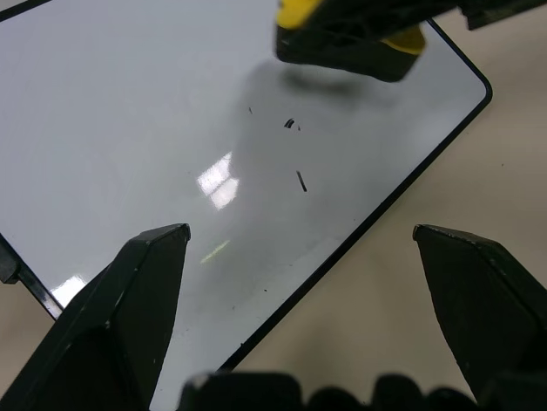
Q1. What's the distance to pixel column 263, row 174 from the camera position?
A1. About 0.173 meters.

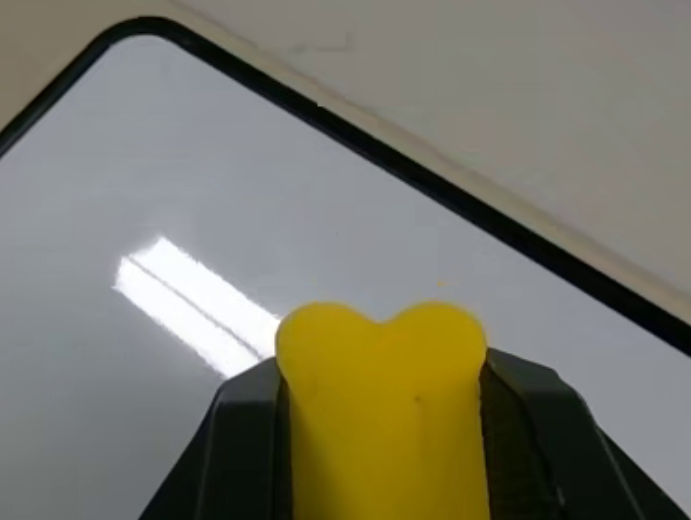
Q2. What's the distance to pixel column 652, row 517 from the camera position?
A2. About 0.066 meters.

